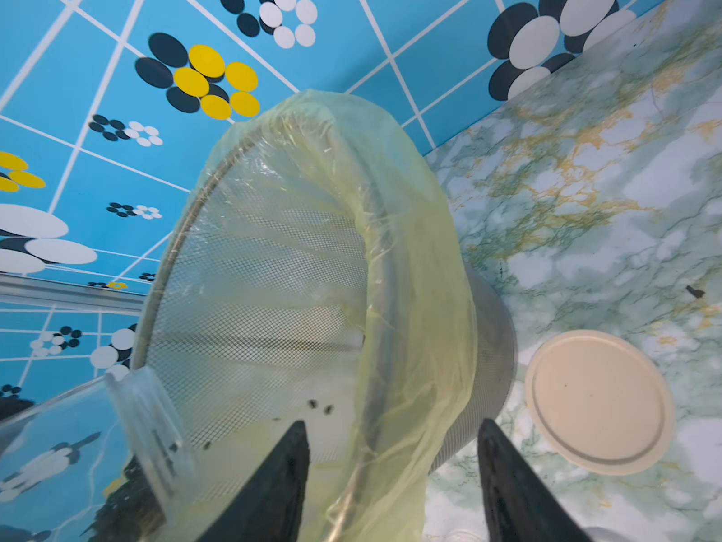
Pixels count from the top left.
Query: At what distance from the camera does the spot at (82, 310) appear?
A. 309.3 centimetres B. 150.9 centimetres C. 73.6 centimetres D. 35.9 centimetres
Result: C
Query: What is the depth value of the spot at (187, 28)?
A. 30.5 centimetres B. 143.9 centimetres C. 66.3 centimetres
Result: A
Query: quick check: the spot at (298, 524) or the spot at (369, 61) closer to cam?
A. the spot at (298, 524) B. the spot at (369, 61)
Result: A
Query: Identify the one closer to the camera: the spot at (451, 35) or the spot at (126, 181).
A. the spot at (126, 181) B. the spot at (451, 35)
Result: B
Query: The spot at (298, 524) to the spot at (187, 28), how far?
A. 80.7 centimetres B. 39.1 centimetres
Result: B
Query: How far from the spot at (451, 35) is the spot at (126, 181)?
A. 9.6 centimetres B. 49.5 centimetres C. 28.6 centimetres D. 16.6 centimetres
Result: B
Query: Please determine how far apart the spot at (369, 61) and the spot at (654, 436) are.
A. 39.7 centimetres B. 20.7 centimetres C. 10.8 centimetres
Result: A
